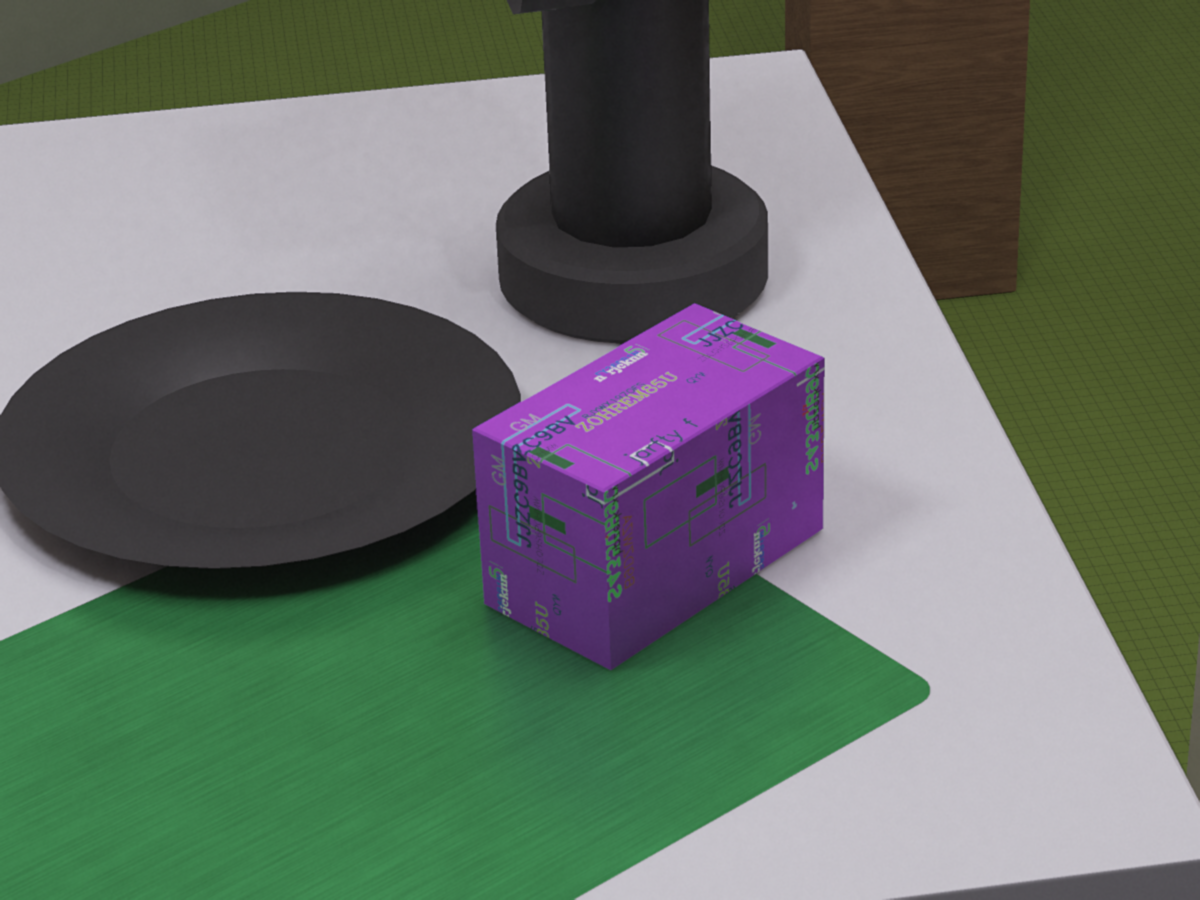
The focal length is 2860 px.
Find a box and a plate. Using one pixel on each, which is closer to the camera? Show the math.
Box: at (650, 482), depth: about 99.5 cm
Plate: at (252, 429), depth: about 115.9 cm
Compare the depths: 99.5 < 115.9
Closer to the camera: box
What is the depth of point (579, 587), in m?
1.009
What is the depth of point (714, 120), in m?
1.402
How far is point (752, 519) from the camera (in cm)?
105.1
